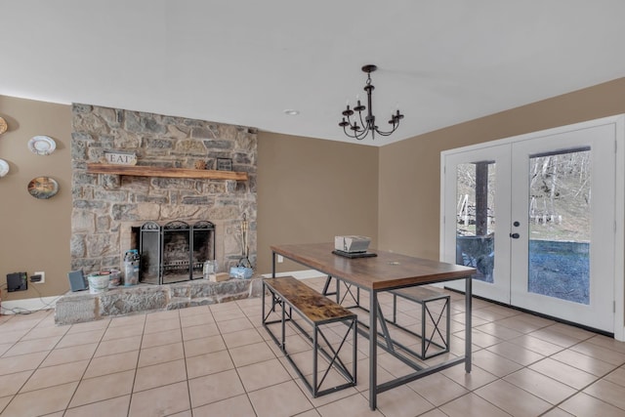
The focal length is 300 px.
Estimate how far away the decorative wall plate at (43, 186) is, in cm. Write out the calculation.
Endpoints: (27, 187), (59, 187)
Physical size ≈ 36.2 cm
Apparent size = 59 − 27 = 32 px
Depth = focal length × physical size / apparent size = 300 × 36.2 / 32 = 339.4 cm
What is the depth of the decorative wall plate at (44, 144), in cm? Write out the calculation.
Endpoints: (27, 145), (56, 145)
Physical size ≈ 32.6 cm
Apparent size = 56 − 27 = 29 px
Depth = focal length × physical size / apparent size = 300 × 32.6 / 29 = 337.2 cm
